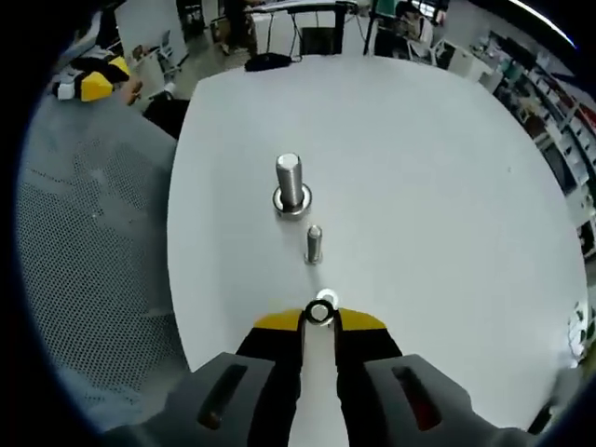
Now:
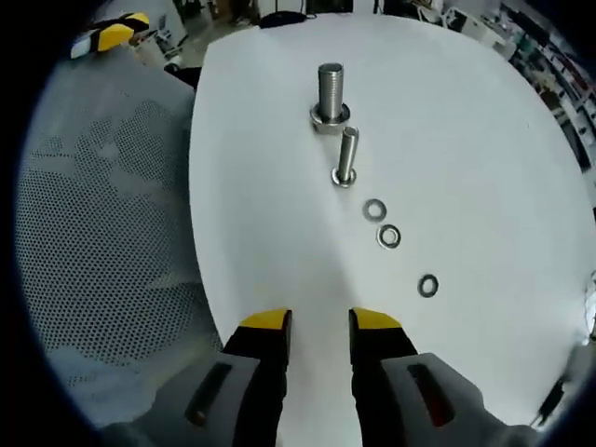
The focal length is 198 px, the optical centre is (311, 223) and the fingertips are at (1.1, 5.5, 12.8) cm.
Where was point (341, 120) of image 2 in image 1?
[303, 208]
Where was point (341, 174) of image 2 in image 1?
[310, 257]
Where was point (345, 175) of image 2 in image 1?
[314, 257]
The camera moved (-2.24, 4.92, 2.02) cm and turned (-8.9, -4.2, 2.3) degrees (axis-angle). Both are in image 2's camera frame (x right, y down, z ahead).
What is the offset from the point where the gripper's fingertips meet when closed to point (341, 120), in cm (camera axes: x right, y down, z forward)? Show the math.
In image 1: (303, 208)
Lens distortion: too large to triangulate
Depth by eye ≈ 15.7 cm
Right of the camera ≈ 2.7 cm
Down from the camera ≈ -9.1 cm
From the fingertips = (right, down, depth) - fingertips = (2.7, -9.1, 15.7) - (1.1, 5.5, 12.8) = (1.6, -14.6, 2.9) cm
Would closing now pinch that exact spot? no
